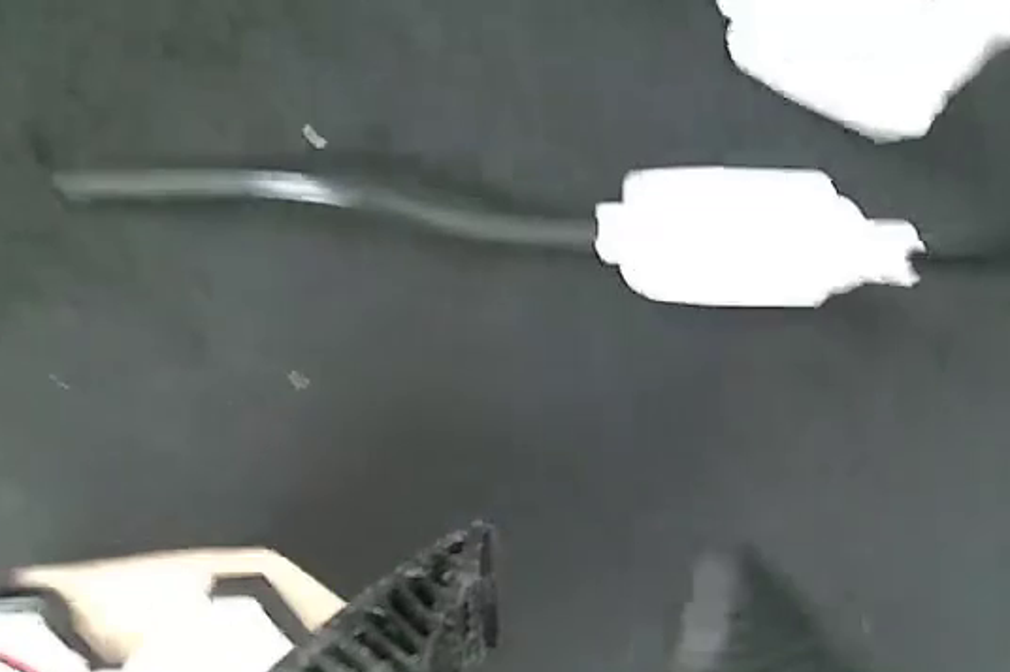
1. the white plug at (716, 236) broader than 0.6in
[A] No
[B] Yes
B
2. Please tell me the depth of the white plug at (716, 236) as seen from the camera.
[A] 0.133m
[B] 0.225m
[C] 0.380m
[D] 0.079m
B
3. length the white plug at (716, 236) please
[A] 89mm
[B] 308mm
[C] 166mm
A
